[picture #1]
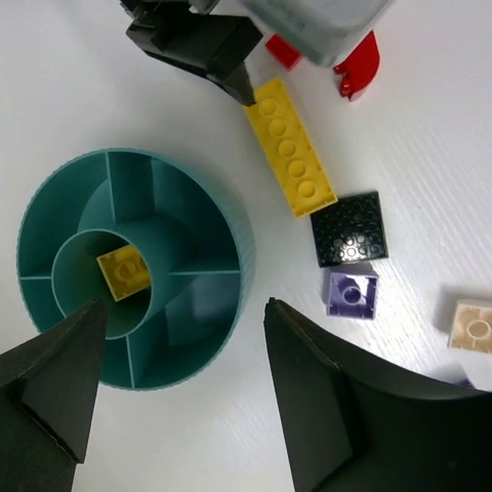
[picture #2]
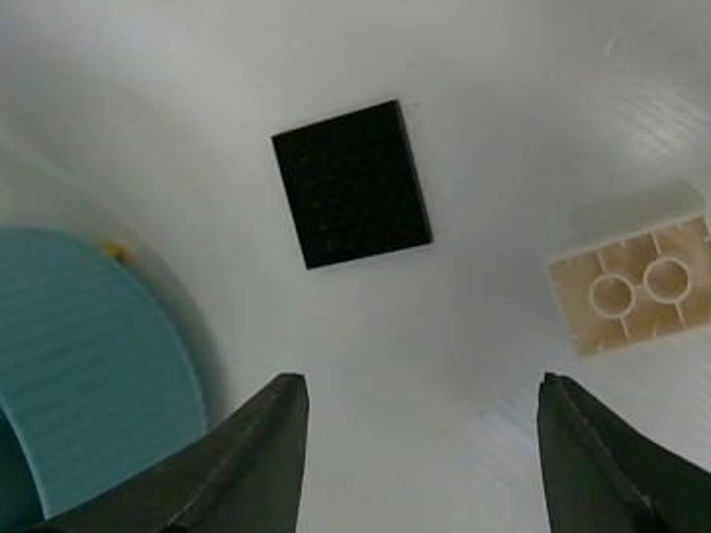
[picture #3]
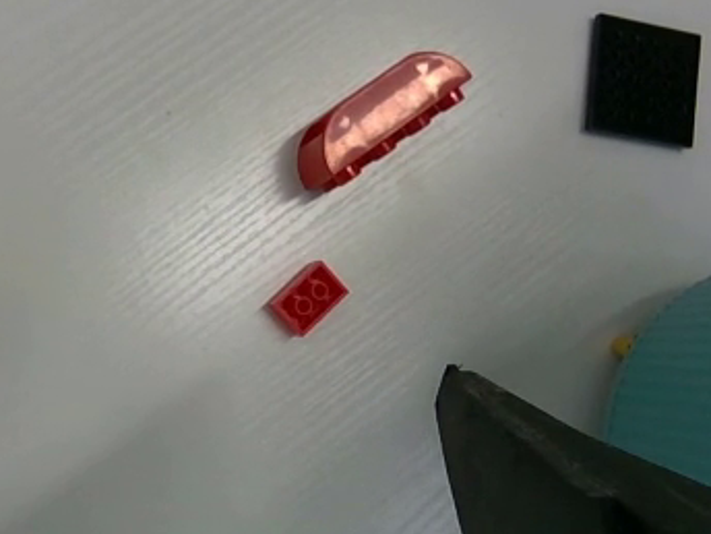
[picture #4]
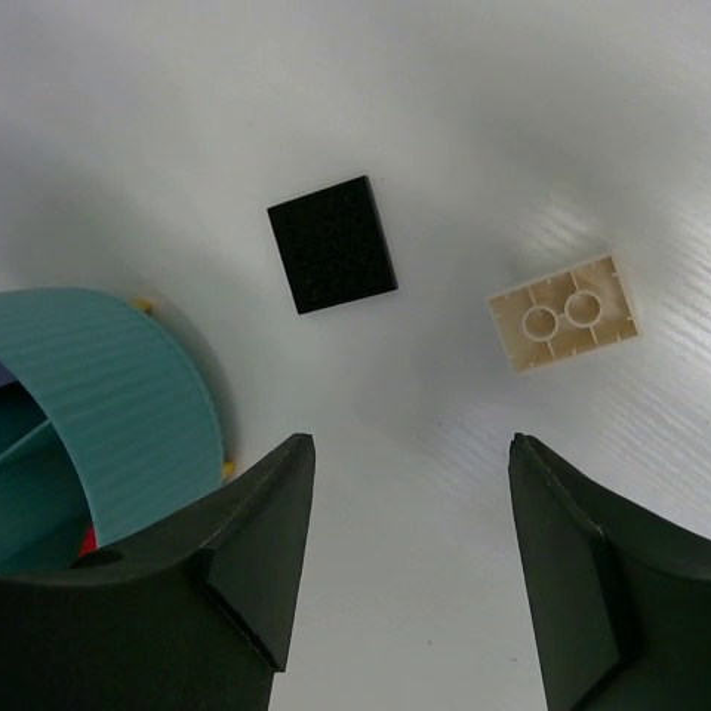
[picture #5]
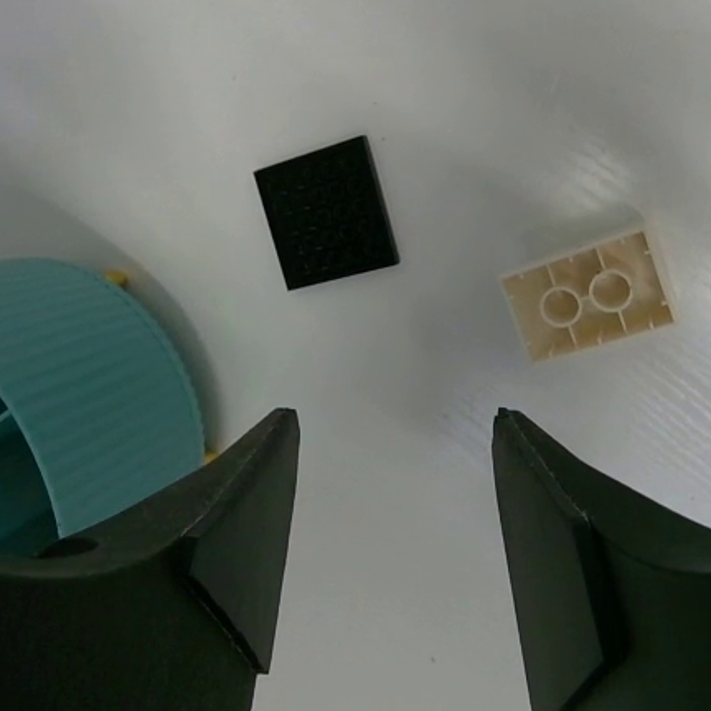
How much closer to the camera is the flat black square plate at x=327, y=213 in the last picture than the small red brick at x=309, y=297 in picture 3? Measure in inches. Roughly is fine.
2 inches
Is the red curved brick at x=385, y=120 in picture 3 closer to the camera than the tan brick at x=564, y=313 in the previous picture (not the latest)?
No
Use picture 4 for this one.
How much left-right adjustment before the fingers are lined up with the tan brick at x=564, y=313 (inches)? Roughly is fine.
Right by 2 inches
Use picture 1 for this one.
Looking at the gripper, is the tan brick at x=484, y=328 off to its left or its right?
Right
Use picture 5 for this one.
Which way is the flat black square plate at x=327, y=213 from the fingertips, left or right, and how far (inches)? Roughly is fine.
Left by 1 inch
